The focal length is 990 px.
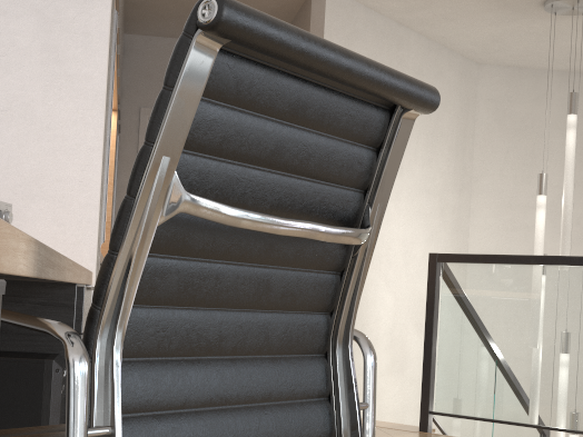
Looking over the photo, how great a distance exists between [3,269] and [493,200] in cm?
766

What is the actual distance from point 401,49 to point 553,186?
1.99 metres

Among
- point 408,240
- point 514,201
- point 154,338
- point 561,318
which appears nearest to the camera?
point 154,338

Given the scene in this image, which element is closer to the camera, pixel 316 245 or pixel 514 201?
pixel 316 245

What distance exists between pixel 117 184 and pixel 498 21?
3.06 m

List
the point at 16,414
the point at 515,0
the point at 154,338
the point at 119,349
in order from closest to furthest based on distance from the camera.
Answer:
the point at 119,349
the point at 154,338
the point at 16,414
the point at 515,0

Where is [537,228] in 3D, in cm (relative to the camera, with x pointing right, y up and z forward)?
(156, -7, 638)

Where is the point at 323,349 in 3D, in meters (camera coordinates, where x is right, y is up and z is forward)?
(0.04, -0.18, 1.35)

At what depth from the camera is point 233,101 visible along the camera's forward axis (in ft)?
3.51

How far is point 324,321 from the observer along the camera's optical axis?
52.9 inches

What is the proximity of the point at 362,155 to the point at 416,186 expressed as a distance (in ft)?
20.2

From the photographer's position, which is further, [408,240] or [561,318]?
[408,240]

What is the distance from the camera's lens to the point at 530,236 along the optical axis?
822cm

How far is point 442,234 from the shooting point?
305 inches

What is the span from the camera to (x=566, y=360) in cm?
510

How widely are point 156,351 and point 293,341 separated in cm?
26

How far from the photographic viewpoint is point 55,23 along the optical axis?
3151 millimetres

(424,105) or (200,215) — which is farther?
(424,105)

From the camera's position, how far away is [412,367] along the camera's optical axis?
737cm

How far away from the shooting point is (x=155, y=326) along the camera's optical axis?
3.51 ft

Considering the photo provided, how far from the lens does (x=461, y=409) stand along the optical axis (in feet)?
17.7

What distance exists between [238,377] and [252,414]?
0.17 feet

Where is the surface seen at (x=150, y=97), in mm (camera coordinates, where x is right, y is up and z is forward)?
(-1108, 949, 7774)
